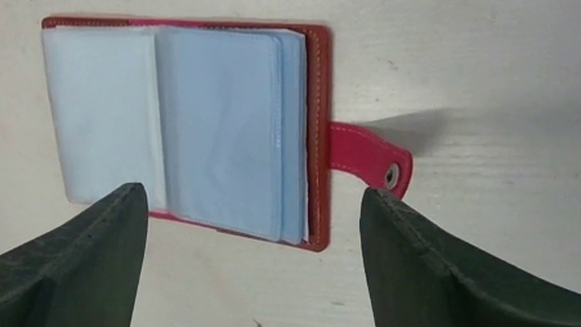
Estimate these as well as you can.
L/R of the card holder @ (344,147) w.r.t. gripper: Right
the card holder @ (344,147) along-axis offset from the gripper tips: 65 millimeters
